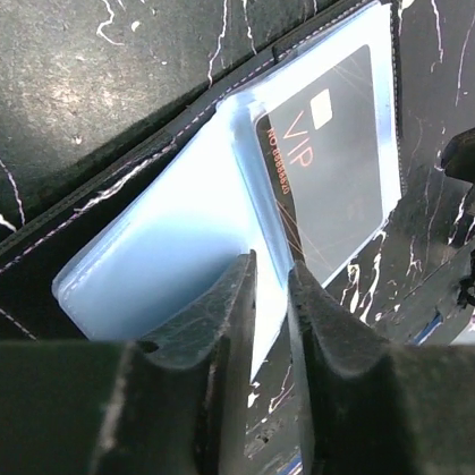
Q: With columns numbered from the right edge, is the column shift that would bring the card holder @ [10, 285] to the centre negative or positive?
A: negative
Q: If the camera pans left, will the card holder @ [10, 285] drift toward the middle of the frame?
A: yes
